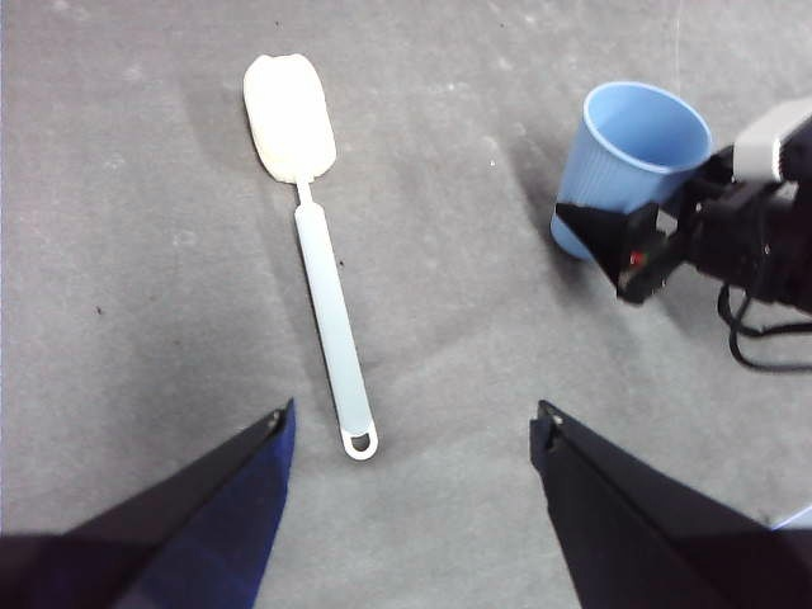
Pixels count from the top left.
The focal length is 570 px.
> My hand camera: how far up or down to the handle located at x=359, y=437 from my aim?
11.6 cm down
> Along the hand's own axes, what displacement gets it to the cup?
16.1 cm to the right, then 3.8 cm up, then 31.5 cm forward
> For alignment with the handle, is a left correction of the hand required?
Yes
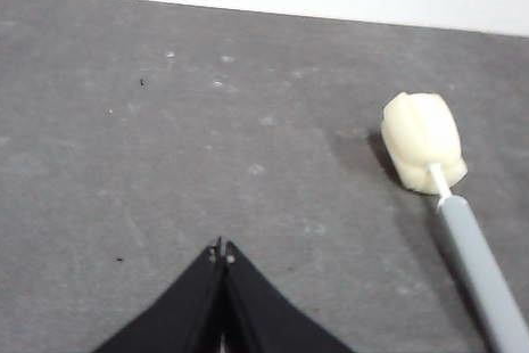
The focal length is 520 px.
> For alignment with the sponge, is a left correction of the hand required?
No
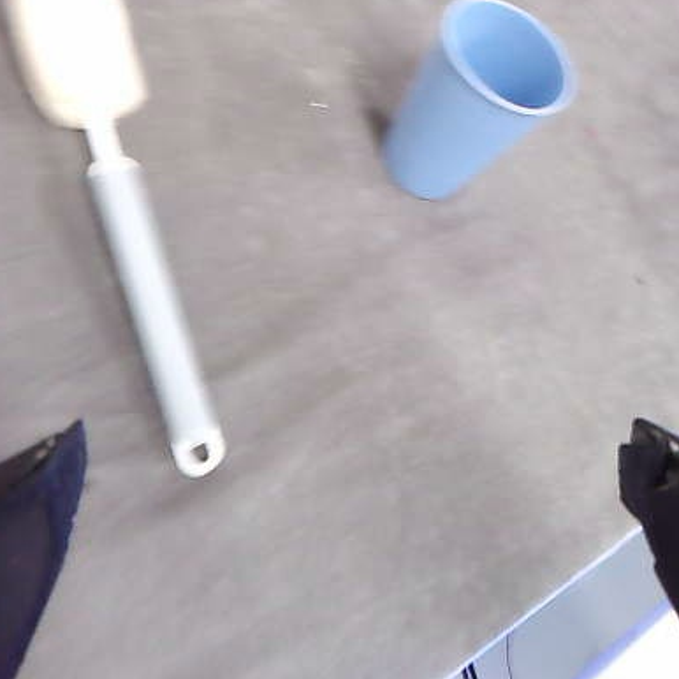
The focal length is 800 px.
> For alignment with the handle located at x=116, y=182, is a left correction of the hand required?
Yes
